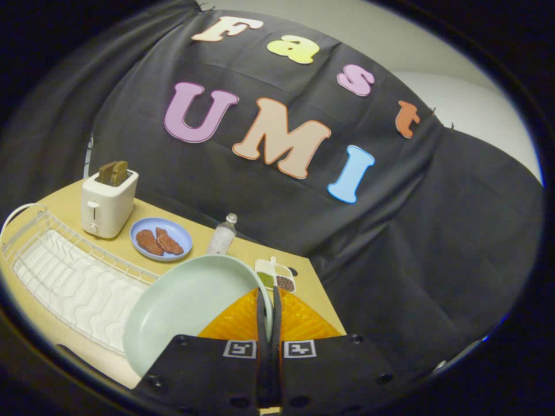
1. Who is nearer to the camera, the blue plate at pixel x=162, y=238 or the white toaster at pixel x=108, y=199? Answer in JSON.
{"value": "white toaster"}
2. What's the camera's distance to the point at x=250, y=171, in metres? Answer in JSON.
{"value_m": 0.805}
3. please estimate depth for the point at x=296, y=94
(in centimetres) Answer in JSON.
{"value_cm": 69.7}
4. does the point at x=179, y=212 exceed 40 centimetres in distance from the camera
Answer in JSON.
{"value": true}
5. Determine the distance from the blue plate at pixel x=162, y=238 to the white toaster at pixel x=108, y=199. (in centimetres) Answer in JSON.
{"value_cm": 24.0}
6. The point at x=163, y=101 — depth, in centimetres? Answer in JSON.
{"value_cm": 60.5}
